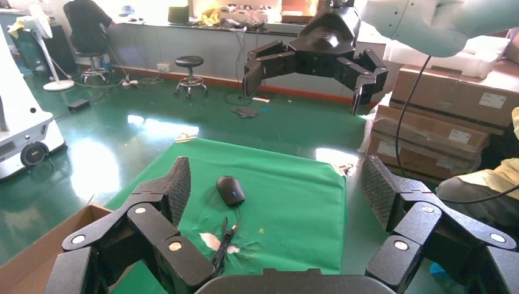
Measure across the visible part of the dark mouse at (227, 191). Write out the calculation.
Actual span ≈ 5.8 cm
Opposite edges: (220, 195), (240, 185)
Span in the image = √((240 − 220)² + (195 − 185)²) = 22 px
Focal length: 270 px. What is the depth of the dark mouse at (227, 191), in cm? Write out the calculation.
Depth = focal length × actual span ÷ span in the image = 270 × 5.8 ÷ 22 = 71.2 cm
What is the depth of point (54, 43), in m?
3.532
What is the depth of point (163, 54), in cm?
352.7
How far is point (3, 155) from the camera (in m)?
1.755
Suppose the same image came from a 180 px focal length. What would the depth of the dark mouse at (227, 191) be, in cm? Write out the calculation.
Depth = focal length × actual span ÷ span in the image = 180 × 5.8 ÷ 22 = 47.5 cm
